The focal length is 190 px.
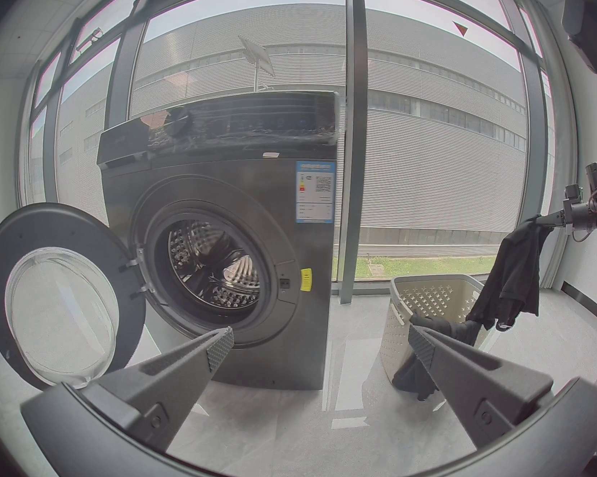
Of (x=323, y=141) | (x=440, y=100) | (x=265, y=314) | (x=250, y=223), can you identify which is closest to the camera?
(x=323, y=141)

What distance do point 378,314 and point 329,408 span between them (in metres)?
0.561

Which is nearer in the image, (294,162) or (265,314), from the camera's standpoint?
(294,162)

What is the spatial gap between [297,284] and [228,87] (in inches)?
42.40

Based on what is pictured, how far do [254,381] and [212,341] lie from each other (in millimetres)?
628

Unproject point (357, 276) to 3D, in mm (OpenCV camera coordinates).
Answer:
(366, 239, 1117)

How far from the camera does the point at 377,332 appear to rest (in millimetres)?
791

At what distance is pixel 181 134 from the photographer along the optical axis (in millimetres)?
294

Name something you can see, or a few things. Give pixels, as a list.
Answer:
- drum (212, 265)

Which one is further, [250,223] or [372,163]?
[372,163]

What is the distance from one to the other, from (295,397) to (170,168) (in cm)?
75.4

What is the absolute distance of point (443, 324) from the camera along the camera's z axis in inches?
14.41

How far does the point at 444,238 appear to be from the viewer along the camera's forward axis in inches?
39.58

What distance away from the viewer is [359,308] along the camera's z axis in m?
0.974

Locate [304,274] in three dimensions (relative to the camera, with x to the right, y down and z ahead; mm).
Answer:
(12, 73, 379)

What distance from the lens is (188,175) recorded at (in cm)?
32.7

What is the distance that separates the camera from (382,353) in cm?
62.9

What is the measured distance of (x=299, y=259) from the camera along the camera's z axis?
0.369 metres
